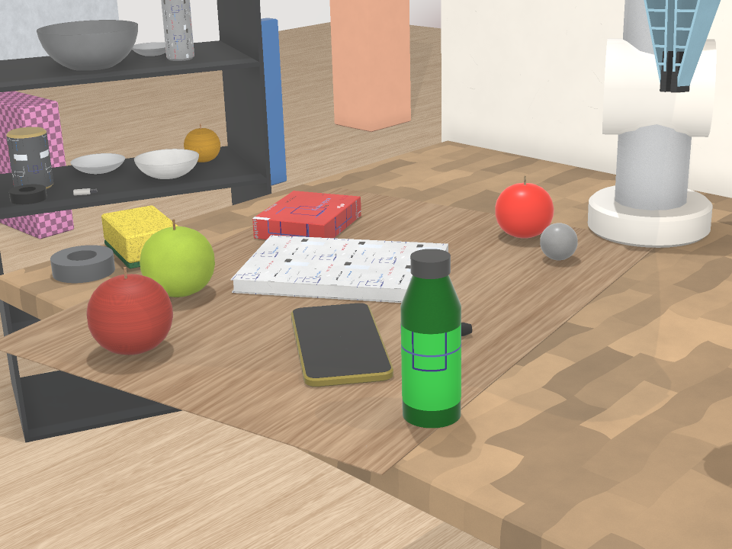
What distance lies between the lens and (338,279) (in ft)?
3.661

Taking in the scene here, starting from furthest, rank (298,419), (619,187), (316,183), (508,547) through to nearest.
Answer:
(316,183), (619,187), (298,419), (508,547)

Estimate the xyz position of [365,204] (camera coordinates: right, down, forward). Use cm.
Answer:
(0.0, -8.7, 139.4)

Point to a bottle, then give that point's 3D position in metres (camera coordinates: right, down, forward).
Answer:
(431, 342), at (0.049, 0.051, 0.831)

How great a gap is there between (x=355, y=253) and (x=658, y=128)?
0.353 m

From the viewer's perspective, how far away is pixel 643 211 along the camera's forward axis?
122.6 centimetres

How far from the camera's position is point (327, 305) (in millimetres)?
1092

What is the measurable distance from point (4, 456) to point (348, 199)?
109.6 centimetres

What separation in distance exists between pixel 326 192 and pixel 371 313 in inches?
16.93

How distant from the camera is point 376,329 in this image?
1015 mm

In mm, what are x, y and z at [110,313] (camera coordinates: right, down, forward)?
(-220, 33, 959)

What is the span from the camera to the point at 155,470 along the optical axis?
79.87 inches

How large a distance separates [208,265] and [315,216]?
0.674 feet

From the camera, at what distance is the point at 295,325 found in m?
1.027

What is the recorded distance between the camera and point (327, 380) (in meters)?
0.925

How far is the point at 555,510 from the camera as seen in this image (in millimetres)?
749

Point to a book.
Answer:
[330, 268]

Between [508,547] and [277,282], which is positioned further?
[277,282]

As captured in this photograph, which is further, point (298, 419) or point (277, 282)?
point (277, 282)
